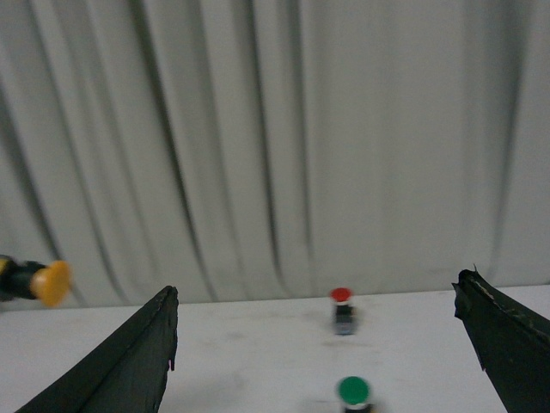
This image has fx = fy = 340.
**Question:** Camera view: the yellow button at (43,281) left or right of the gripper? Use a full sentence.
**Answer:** For alignment with the yellow button at (43,281), the direction of travel is left.

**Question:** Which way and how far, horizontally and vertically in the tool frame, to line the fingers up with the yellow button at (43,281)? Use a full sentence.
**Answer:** The gripper should go 19.8 centimeters to the left and 11.9 centimeters down.

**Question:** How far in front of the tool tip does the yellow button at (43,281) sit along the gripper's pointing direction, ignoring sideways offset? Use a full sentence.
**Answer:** The along-axis distance from the fingertips to the yellow button at (43,281) works out to 13.4 centimeters.

